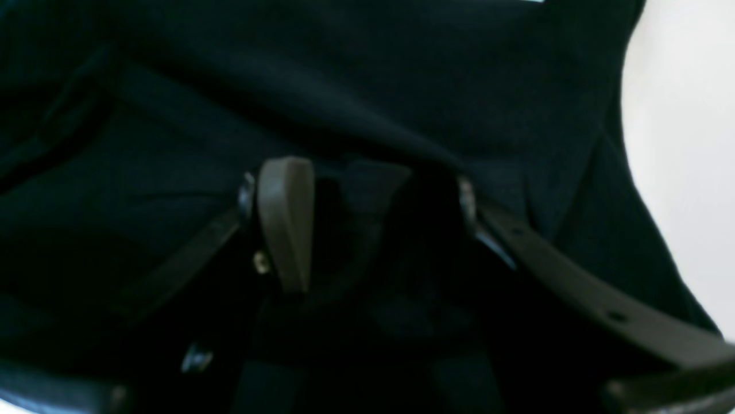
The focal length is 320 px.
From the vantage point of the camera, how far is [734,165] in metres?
0.15

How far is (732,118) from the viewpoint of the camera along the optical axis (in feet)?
0.51
